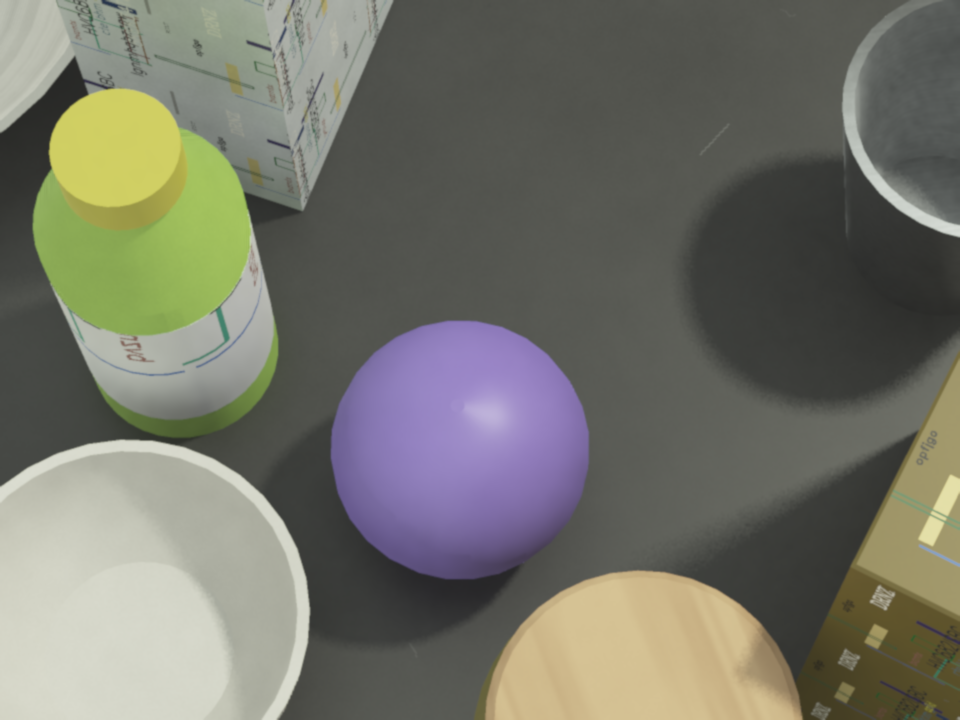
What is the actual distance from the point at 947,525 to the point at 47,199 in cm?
23.1

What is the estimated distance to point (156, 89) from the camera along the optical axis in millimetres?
641

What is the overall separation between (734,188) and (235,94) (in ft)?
0.491

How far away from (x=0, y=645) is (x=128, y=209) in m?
0.141

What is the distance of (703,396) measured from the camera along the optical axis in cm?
66.2

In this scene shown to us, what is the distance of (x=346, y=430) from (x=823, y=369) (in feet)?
0.466

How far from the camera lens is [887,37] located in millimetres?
620

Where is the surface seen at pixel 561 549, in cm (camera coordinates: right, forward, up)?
(2.2, 64.7, -5.1)

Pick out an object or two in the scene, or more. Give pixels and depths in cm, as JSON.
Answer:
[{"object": "ball", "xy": [460, 450], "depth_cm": 58.9}]

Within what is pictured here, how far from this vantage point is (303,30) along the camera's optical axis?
0.617 m

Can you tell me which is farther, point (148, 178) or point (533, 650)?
point (148, 178)

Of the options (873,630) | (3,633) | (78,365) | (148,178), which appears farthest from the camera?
(78,365)

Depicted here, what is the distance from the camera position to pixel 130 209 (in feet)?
1.796

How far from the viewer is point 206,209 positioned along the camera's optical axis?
57.1 centimetres

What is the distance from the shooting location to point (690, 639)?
1.682 ft

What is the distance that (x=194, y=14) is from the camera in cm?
59.1

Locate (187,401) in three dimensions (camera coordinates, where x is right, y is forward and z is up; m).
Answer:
(-0.077, 0.634, -0.011)

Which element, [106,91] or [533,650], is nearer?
[533,650]
